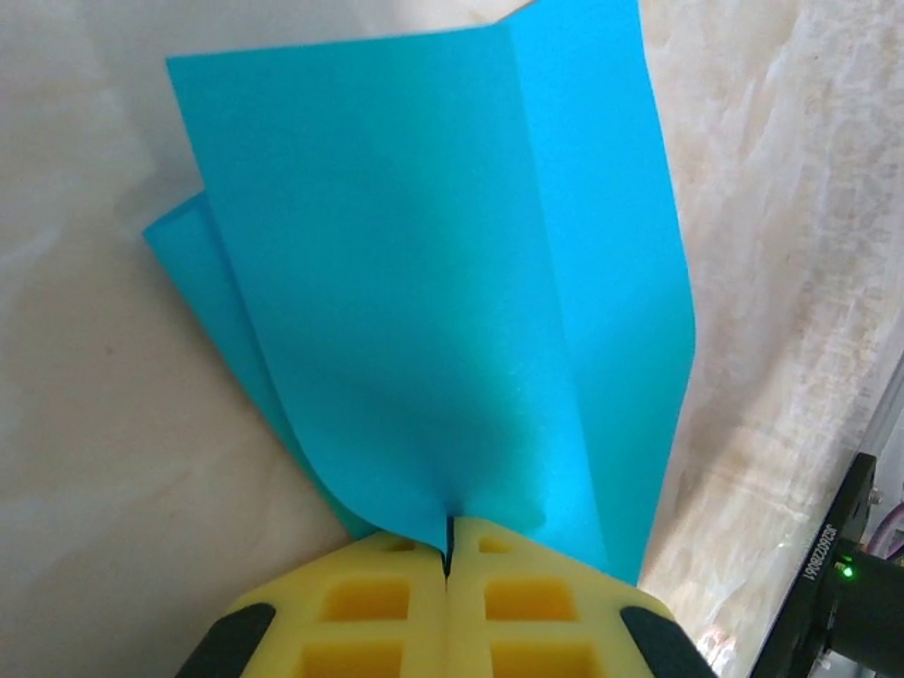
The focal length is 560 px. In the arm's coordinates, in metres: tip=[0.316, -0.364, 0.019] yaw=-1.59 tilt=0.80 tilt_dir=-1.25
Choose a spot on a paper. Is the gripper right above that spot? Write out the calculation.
Paper: at (424, 283)
Going straight down, the gripper lands at: (433, 538)
Gap right in the picture ≈ -0.011 m
Gap up in the picture ≈ 0.046 m
Picture right, in the arm's axes = (cos(yaw), sin(yaw)) = (cos(-1.59), sin(-1.59)) = (-0.019, -1.000)
Picture up, in the arm's axes = (-sin(yaw), cos(yaw)) = (1.000, -0.019)
Move = gap right * picture right + gap up * picture up = -0.011 * (-0.019, -1.000) + 0.046 * (1.000, -0.019) = (0.046, 0.010) m
Goal = tip + move = (0.316, -0.364) + (0.046, 0.010) = (0.362, -0.354) m
Distance to move = sqrt(0.046^2 + 0.010^2) = 0.047 m
Lined up (within 0.02 m)? 0.047 >= 0.02, so no
